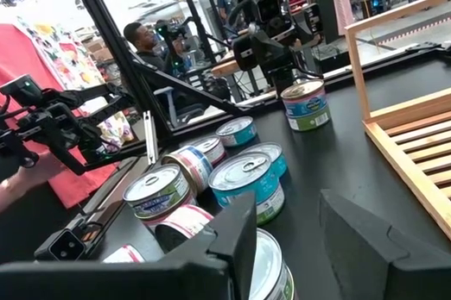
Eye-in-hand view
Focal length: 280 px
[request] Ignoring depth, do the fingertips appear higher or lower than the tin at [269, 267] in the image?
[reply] higher
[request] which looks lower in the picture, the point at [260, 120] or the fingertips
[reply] the fingertips
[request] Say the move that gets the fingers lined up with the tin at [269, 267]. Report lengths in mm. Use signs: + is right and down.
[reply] (-1, 88)
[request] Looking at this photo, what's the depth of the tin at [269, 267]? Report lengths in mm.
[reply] 197
